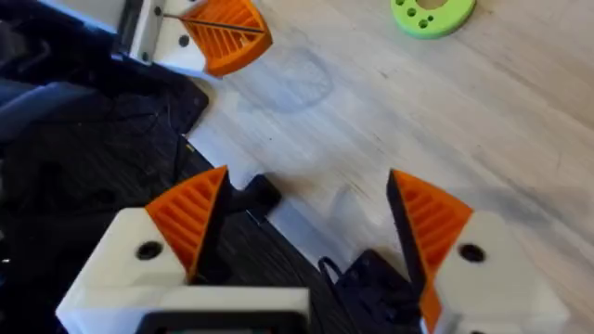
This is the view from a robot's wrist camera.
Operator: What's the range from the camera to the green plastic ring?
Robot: 37.6 cm
